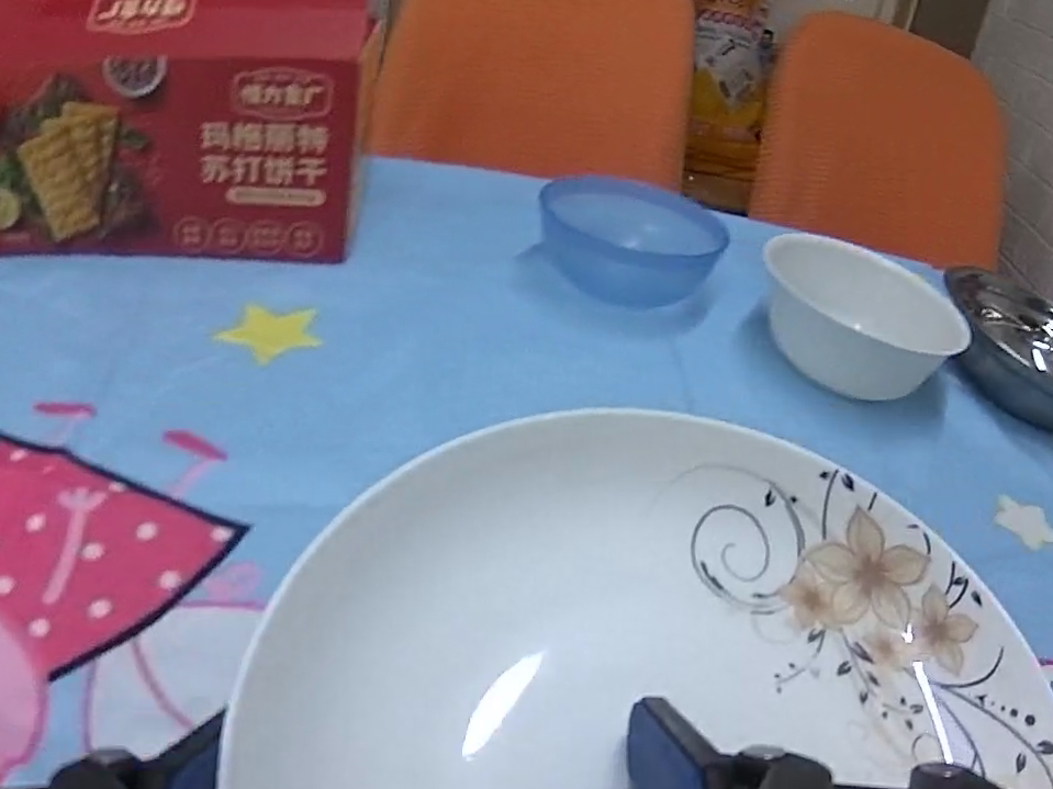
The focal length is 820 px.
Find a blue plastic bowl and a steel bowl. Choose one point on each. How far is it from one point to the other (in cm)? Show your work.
Blue plastic bowl: pixel (646, 265), depth: about 35.8 cm
Steel bowl: pixel (1030, 334), depth: about 42.0 cm
Offset across the image: about 26.3 cm
Depth offset = 42.0 - 35.8 = 6.2 cm
Total distance = sqrt(offset across the image^2 + depth offset^2) = sqrt(26.3^2 + 6.2^2) = 27.0 cm
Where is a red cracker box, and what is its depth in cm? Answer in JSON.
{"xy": [122, 106], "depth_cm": 31.9}
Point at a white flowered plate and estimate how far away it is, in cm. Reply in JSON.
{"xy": [445, 671], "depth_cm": 15.5}
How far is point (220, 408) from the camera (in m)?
0.296
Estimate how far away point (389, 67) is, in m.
0.816
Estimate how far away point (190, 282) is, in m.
0.362
